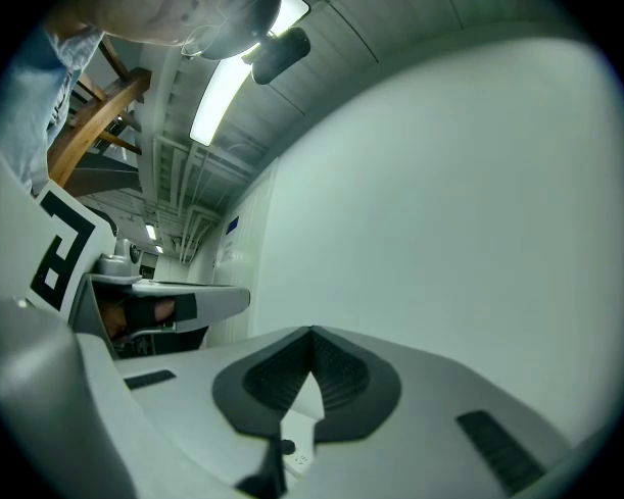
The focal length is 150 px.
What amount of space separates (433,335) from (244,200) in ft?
4.515

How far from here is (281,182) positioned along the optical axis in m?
0.840

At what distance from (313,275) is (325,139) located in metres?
0.663

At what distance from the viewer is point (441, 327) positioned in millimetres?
223

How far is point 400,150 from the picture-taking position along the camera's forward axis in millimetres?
374

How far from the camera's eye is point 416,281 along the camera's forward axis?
11.09 inches

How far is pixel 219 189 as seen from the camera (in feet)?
4.990

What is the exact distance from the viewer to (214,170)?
4.131 ft

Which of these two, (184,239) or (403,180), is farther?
(184,239)

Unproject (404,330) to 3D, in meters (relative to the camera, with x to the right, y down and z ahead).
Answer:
(0.191, 0.166, 0.269)

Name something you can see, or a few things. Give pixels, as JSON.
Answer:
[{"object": "strip", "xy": [298, 458]}]

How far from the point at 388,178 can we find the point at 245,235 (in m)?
0.866

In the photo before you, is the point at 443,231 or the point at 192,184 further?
the point at 192,184

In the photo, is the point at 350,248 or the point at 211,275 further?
the point at 211,275

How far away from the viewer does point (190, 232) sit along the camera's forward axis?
1970mm

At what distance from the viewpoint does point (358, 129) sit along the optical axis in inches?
20.67

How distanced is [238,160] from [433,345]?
1690mm

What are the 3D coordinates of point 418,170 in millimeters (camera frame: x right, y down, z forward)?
(273, -203, 327)
